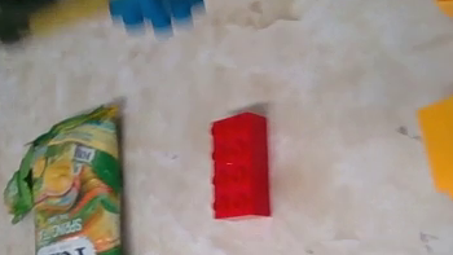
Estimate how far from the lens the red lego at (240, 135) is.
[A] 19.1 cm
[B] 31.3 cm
[B]
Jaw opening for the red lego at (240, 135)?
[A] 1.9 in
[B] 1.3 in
[B]
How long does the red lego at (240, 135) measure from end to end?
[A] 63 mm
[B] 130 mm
[A]
